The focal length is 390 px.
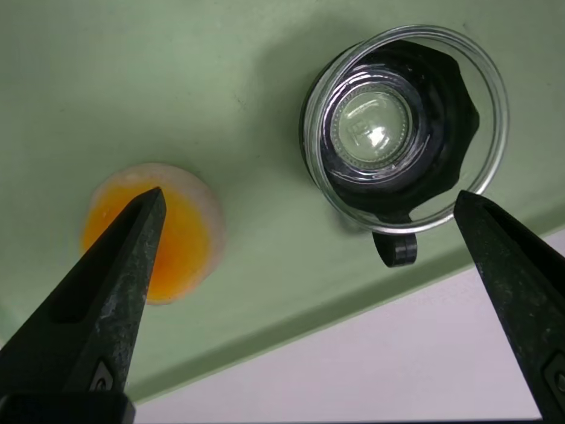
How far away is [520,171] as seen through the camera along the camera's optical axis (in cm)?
20.4

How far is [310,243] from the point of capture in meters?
0.204

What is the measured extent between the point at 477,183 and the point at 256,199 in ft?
0.325

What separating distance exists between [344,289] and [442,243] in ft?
0.193

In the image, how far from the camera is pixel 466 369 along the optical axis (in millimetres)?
240

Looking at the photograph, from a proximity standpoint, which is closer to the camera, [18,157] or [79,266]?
[79,266]

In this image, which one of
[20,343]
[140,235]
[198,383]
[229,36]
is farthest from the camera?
[198,383]

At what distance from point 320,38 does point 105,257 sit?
13.7 cm

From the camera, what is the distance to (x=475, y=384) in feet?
0.802

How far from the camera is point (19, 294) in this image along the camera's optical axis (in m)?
0.197

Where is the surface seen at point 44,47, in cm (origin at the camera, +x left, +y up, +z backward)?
(10.3, 7.2, -16.8)

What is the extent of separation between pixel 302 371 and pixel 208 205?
119mm

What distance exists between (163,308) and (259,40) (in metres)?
0.143

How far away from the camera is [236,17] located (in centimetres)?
17.2

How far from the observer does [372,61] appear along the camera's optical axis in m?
0.166

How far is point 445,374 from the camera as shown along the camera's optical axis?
0.240 metres

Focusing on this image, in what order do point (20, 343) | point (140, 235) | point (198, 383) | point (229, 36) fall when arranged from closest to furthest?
1. point (20, 343)
2. point (140, 235)
3. point (229, 36)
4. point (198, 383)

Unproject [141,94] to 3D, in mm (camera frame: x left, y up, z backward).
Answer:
(64, 53, -177)

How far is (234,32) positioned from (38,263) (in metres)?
0.148

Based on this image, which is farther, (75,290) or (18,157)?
(18,157)

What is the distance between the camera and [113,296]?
0.083 m

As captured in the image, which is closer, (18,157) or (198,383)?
(18,157)

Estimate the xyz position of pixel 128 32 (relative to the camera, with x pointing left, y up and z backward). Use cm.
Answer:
(6.7, 7.8, -16.9)
